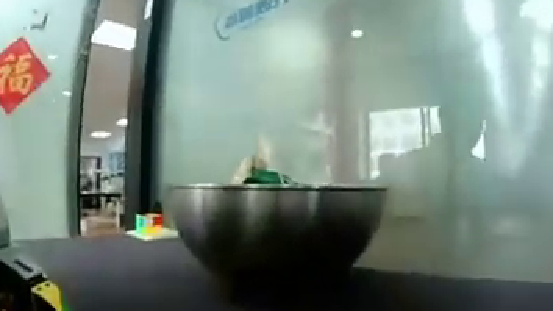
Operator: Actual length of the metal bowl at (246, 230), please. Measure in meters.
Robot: 0.214 meters
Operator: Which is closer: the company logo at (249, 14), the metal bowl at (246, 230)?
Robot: The metal bowl
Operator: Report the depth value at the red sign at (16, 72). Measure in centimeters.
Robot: 134.1 centimeters
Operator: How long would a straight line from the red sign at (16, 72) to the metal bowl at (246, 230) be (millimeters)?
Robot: 1854 millimeters
